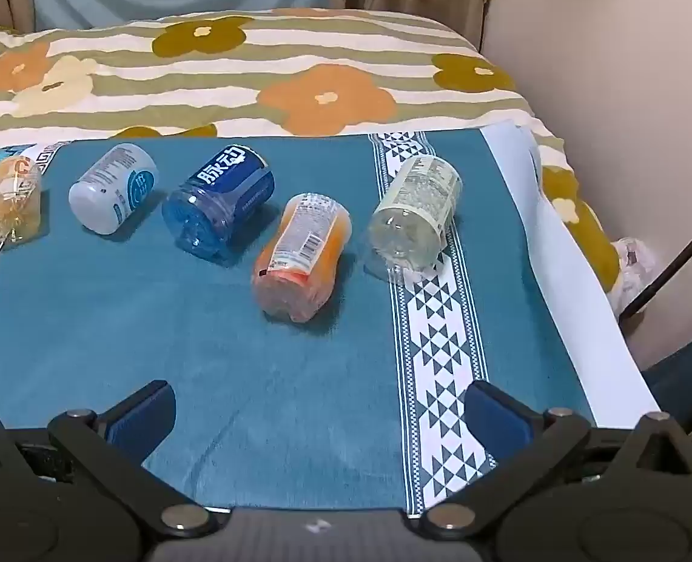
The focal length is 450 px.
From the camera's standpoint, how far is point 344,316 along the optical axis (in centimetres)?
34.9

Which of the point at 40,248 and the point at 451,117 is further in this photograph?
the point at 451,117

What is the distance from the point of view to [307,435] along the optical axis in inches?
11.35

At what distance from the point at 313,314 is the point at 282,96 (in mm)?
697

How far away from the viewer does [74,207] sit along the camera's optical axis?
0.36 meters

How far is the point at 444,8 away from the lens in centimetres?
135.4

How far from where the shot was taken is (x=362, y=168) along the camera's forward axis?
464 mm

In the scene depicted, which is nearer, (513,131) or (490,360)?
(490,360)

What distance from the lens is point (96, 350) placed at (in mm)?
311

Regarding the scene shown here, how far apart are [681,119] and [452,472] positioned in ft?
2.53

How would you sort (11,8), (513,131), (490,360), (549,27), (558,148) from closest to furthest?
(490,360) → (513,131) → (558,148) → (549,27) → (11,8)

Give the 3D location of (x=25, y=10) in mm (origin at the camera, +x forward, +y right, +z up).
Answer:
(1132, -1171, 1016)

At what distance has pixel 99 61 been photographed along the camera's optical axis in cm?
94.1

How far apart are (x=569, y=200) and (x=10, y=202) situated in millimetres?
723

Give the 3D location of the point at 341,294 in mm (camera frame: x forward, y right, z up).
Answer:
(362, -4, -11)

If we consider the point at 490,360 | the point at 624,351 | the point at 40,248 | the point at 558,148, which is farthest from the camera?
the point at 558,148

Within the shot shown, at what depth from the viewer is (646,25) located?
0.64 meters

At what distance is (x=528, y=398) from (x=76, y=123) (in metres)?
0.96

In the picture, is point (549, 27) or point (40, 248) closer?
point (40, 248)

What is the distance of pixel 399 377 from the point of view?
1.050 ft

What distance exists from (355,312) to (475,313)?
0.10 meters

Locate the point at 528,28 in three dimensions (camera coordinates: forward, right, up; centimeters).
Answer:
(106.7, 53.1, 71.1)

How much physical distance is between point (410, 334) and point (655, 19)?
82.6cm
